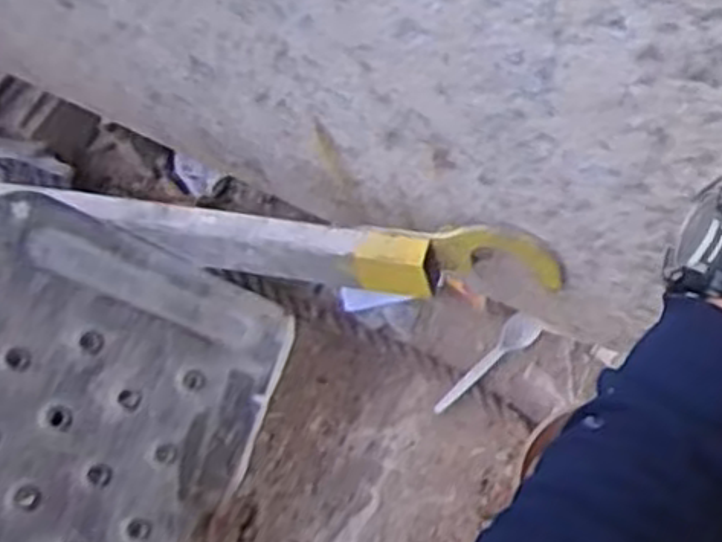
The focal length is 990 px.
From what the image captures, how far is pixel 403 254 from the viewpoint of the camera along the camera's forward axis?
730 mm

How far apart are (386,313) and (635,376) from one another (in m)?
0.63

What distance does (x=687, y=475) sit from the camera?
14.23 inches

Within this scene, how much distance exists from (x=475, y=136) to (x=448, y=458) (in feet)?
1.31

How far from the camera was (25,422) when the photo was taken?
739mm

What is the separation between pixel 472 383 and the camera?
3.068 ft

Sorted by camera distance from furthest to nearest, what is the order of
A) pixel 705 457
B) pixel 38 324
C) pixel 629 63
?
1. pixel 38 324
2. pixel 629 63
3. pixel 705 457

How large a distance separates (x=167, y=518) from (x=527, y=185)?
37.5cm

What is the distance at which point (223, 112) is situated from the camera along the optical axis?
838 millimetres

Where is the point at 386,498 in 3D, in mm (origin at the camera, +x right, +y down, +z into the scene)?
(27, 210, 908)

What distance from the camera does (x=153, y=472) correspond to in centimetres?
77.9

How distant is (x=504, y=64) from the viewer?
0.53 metres

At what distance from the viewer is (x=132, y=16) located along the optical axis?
767 millimetres

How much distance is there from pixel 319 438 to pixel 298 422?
0.092ft

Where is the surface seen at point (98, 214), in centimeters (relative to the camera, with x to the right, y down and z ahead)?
(-18.8, -3.9, 79.9)

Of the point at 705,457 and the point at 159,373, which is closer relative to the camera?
the point at 705,457

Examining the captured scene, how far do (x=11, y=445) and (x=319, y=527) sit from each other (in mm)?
288

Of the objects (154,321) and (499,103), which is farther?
(154,321)

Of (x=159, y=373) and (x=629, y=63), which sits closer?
(x=629, y=63)

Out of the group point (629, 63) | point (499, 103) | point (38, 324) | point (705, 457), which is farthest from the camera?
point (38, 324)

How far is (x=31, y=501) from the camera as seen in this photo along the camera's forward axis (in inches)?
28.71

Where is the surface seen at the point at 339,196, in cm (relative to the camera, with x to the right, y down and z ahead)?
(-1.2, -6.2, 87.1)

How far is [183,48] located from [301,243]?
16.0 centimetres
